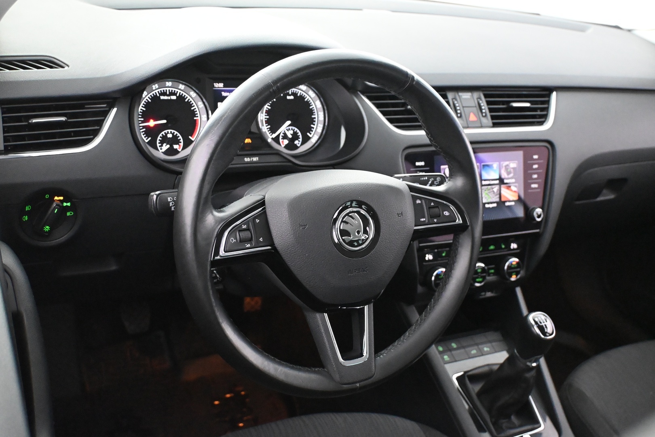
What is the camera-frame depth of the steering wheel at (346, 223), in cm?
76.4
